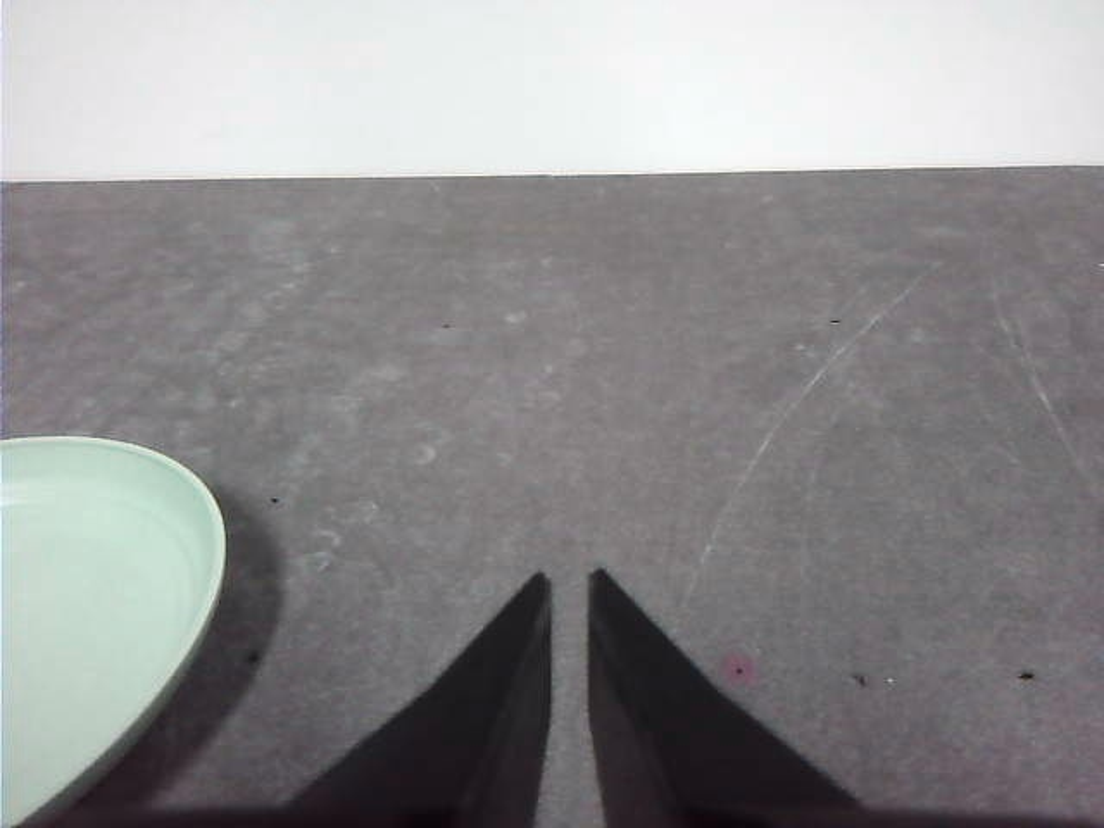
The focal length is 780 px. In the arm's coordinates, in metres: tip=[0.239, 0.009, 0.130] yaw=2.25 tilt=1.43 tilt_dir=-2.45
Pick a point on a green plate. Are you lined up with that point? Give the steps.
Green plate: at (95, 595)
Spot straight below the gripper: below the picture
Error right in the picture ≈ -0.180 m
Error up in the picture ≈ 0.124 m
Picture right, in the arm's axes = (cos(yaw), sin(yaw)) = (cos(2.25), sin(2.25)) = (-0.628, 0.778)
Picture up, in the arm's axes = (-sin(yaw), cos(yaw)) = (-0.778, -0.628)
Move = error right × picture right + error up × picture up = -0.180 × (-0.628, 0.778) + 0.124 × (-0.778, -0.628) = (0.017, -0.218) m
Target = tip + move = (0.239, 0.009) + (0.017, -0.218) = (0.256, -0.209) m
Length of the move = √(0.017² + (-0.218)²) = 0.219 m
Lined up (within 0.02 m)? 0.219 ≥ 0.02, so no
